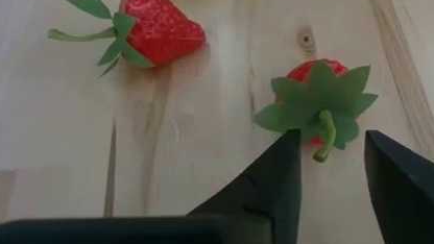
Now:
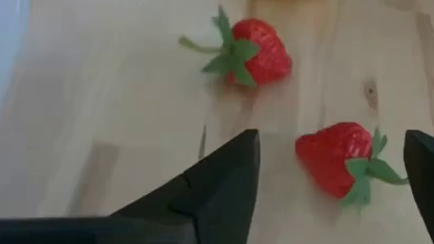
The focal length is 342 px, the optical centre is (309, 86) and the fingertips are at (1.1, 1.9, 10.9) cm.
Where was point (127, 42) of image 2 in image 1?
[15, 53]
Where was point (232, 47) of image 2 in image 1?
[115, 27]
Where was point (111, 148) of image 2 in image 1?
[7, 174]
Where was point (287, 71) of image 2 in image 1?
[201, 39]
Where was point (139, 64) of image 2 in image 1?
[31, 74]
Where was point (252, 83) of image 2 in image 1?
[148, 62]
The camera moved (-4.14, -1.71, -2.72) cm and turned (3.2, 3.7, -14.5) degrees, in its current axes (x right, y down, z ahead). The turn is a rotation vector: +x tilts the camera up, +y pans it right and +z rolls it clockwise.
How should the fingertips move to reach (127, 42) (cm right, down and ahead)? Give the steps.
In image 1: (15, 53)
Lens distortion: small
With the camera's turn undone = (15, 53) rotated by (-3.2, -3.7, 14.5) degrees = (-6, -8)
Parallax in x = -6 - 127 = -133 px
Pixels from centre = -6 - 309 = -315 px
Depth = (focal length * move right - pixels from centre * move ahead) / parallax = (342 * (-4.14) - (-315) * (-2.72)) / (-133) = (-1415.88 - 856.8) / (-133) = -2272.68 / (-133) = 17.1 cm
Right of the camera = (x - centre x) * depth / focal length = (127 - 309) * 17.1 / 342 = -9.1 cm
Down from the camera = (y - centre y) * depth / focal length = (42 - 86) * 17.1 / 342 = -2.2 cm
From the fingertips = (right, down, depth) - fingertips = (-9.1, -2.2, 17.1) - (1.1, 1.9, 10.9) = (-10.2, -4.1, 6.2) cm
Between the fingers? no
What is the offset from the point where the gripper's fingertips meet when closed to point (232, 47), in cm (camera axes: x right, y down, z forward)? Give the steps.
In image 1: (115, 27)
Lens distortion: small
With the camera's turn undone = (115, 27) rotated by (-3.2, -3.7, 14.5) degrees = (107, -6)
Parallax in x = 107 - 232 = -125 px
Pixels from centre = 107 - 309 = -202 px
Depth = (focal length * move right - pixels from centre * move ahead) / parallax = (342 * (-4.14) - (-202) * (-2.72)) / (-125) = (-1415.88 - 549.44) / (-125) = -1965.32 / (-125) = 15.7 cm
Right of the camera = (x - centre x) * depth / focal length = (232 - 309) * 15.7 / 342 = -3.5 cm
Down from the camera = (y - centre y) * depth / focal length = (47 - 86) * 15.7 / 342 = -1.8 cm
From the fingertips = (right, down, depth) - fingertips = (-3.5, -1.8, 15.7) - (1.1, 1.9, 10.9) = (-4.6, -3.7, 4.8) cm
Between the fingers? no
